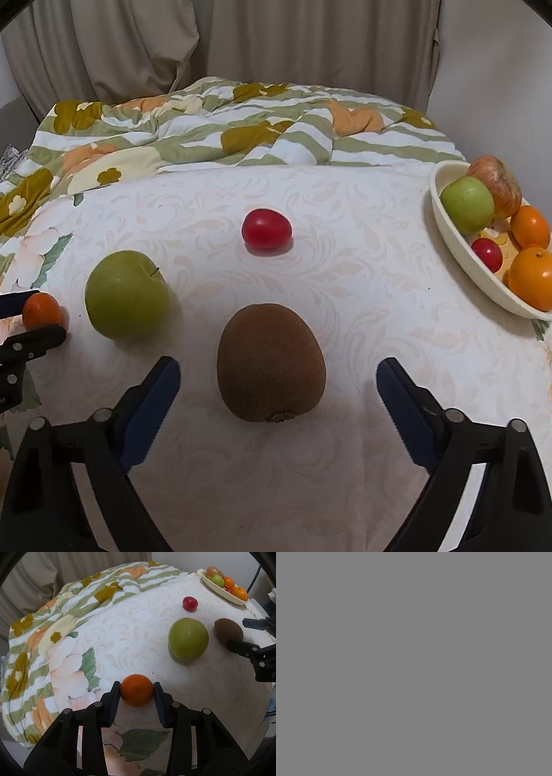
Could you estimate how far the spot at (50, 674) is from the camera? No need to be exact. About 6in.
Who's farther from the camera here, the small orange located at (136, 690) or the spot at (211, 724)? The small orange located at (136, 690).
how far is the small orange located at (136, 690) from the spot at (143, 578) in real life
No need to be exact. About 32in.
Which is nearer in depth, the spot at (183, 663) or the spot at (143, 578)? The spot at (183, 663).
Identify whichever of the spot at (156, 648) and the spot at (160, 587) lies farther from the camera. The spot at (160, 587).
Length of the straight line joining the spot at (211, 724) and the spot at (156, 648)? No need to be exact. About 5in.
